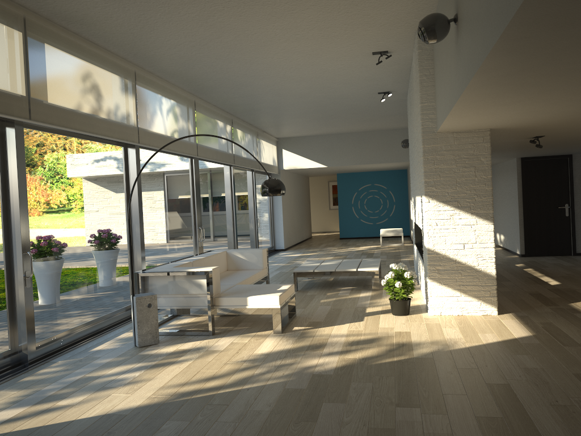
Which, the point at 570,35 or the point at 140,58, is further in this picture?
the point at 140,58

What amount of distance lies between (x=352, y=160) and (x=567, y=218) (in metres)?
5.29

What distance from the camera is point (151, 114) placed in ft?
21.3

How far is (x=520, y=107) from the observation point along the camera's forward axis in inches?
159

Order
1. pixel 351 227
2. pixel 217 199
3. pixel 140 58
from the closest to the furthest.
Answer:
pixel 140 58 < pixel 217 199 < pixel 351 227

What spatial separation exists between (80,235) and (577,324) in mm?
4961

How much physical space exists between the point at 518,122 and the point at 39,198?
15.0 ft

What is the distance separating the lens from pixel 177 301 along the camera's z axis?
5167 mm

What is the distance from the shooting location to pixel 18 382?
12.7 feet

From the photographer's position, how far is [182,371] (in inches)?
156

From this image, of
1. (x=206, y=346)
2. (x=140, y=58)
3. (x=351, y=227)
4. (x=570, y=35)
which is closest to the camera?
(x=570, y=35)

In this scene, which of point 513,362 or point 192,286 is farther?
point 192,286

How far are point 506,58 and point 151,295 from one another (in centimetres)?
363

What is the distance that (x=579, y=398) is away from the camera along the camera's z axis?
10.1ft

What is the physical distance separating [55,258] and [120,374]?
1474mm

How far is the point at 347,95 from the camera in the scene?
27.8ft

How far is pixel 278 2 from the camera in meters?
4.44

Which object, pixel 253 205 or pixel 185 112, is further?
pixel 253 205

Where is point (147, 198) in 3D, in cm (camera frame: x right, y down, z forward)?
(-183, -17, 641)

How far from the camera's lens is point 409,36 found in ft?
18.2

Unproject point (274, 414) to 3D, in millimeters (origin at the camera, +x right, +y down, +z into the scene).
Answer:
(-95, 1233, 3054)

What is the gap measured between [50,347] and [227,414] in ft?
7.64

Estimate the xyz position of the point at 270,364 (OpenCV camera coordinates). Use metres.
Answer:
(-0.16, 1.22, 4.01)
